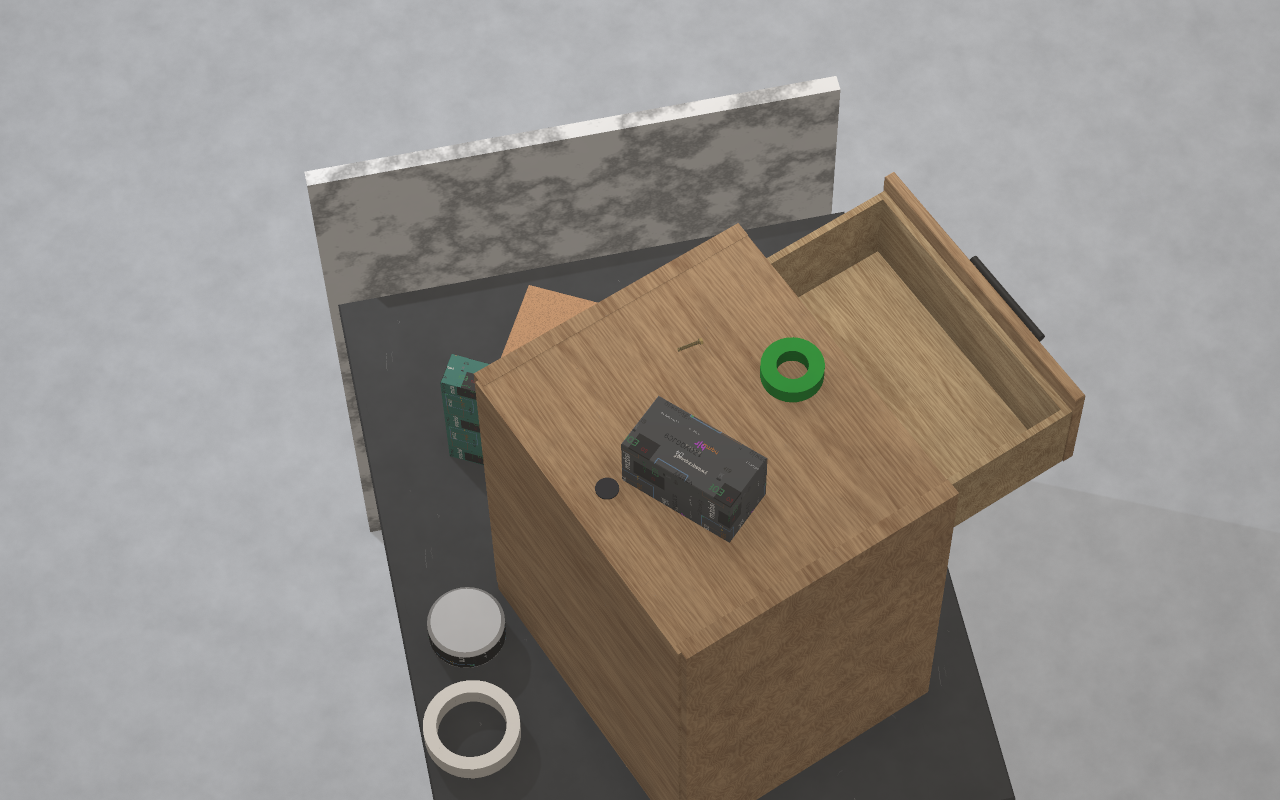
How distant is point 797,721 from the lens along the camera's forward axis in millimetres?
3303

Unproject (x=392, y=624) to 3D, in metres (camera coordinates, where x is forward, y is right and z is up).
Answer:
(4.324, -0.334, -0.303)

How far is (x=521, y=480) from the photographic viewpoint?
3.192 metres

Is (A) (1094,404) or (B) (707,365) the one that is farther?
(A) (1094,404)

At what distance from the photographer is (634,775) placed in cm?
342.3

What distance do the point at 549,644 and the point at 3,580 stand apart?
118.8 cm

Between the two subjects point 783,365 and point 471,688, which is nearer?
point 783,365

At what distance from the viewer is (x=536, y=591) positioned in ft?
11.106

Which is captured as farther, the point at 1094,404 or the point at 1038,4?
the point at 1038,4

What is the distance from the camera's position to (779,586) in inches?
119.47

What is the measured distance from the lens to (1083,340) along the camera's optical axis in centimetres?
453.5

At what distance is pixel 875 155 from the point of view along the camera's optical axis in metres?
4.699

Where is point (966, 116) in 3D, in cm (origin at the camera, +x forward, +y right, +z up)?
(473.1, 48.2, 41.9)

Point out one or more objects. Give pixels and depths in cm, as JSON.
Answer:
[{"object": "can", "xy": [466, 627], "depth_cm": 348.1}]

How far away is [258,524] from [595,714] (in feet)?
3.575

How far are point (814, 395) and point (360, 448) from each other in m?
1.186

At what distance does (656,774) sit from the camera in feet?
10.925

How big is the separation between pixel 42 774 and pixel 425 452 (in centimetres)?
91.2
